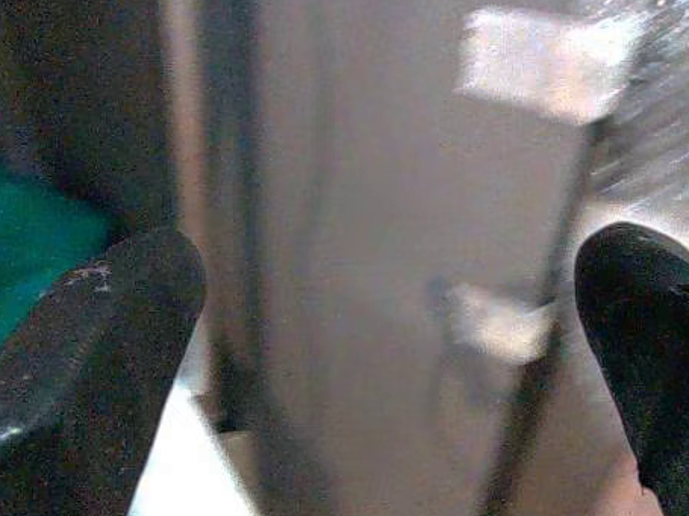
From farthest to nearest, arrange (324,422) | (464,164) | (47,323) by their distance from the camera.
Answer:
(324,422), (464,164), (47,323)

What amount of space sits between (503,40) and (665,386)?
204 mm

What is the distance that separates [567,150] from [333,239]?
0.550 ft

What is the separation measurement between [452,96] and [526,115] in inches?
1.46

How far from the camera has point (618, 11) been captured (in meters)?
0.214

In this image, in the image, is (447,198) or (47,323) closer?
(47,323)

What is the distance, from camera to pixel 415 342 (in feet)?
1.264

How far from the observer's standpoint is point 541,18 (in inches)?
9.16

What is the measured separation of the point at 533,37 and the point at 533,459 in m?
0.250

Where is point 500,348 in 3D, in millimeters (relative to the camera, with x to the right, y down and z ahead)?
(86, 50, 339)

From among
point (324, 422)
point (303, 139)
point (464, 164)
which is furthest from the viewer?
point (324, 422)

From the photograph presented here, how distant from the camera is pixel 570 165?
25.6cm

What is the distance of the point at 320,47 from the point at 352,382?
0.808ft

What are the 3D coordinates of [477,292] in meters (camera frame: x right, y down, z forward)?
(0.071, 0.018, 0.329)

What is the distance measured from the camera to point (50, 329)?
0.066 meters

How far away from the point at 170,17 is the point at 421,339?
22.9 cm

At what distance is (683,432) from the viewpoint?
0.233ft

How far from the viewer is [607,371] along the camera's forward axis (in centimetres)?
9.0

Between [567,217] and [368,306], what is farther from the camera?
[368,306]

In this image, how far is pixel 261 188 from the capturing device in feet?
1.322

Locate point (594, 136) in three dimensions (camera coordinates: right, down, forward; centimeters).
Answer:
(10.0, -4.8, 24.2)

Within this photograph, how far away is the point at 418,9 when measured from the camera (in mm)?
268
